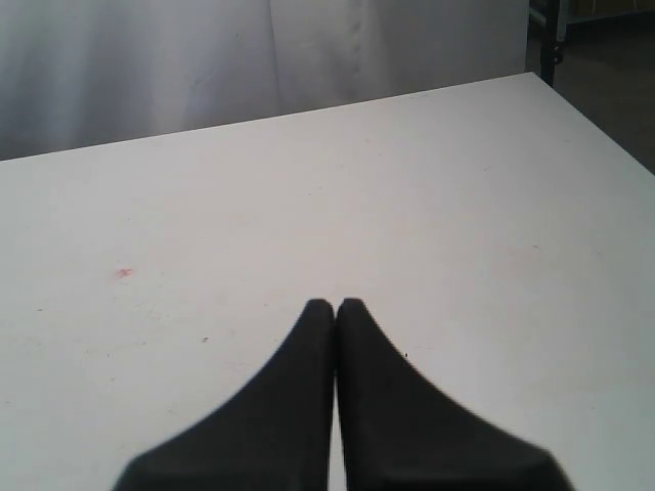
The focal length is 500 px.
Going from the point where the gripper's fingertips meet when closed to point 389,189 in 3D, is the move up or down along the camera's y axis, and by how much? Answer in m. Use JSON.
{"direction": "up", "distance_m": 0.068}

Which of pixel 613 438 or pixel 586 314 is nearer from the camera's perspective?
pixel 613 438

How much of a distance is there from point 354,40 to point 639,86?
1.834 metres

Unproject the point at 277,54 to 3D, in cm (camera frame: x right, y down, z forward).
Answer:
(-7.4, -26.1, 77.8)

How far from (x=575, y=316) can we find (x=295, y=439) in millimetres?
329

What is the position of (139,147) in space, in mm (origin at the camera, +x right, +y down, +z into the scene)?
(-241, -99, 656)

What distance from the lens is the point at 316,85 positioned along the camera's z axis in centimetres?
79.8

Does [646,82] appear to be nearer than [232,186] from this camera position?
No

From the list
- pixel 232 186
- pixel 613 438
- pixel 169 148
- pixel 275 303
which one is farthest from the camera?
pixel 169 148

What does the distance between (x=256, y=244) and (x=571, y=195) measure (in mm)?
282

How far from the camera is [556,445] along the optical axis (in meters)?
0.272

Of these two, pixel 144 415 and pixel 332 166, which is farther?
pixel 332 166

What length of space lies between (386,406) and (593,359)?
0.956ft

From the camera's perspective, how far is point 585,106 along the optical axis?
2007 mm

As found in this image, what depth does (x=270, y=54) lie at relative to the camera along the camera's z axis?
779 mm

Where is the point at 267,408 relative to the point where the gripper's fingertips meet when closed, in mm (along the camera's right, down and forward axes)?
(-10, -8, -50)

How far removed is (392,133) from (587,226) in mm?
249

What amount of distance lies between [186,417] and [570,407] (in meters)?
0.228

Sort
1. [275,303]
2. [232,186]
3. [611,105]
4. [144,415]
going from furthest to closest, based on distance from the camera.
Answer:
[611,105], [232,186], [275,303], [144,415]

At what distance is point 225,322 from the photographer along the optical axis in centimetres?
37.9

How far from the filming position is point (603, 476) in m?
0.256

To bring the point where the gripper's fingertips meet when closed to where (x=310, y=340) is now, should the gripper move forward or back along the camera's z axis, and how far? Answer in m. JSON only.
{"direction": "back", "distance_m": 0.026}

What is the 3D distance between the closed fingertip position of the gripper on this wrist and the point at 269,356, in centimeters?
23.8

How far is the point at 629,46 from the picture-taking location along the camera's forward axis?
2.435m

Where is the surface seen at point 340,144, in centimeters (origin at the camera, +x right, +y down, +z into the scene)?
(1.6, -9.3, 58.6)

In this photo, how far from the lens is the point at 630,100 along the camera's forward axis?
6.549ft

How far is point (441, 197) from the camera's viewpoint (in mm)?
470
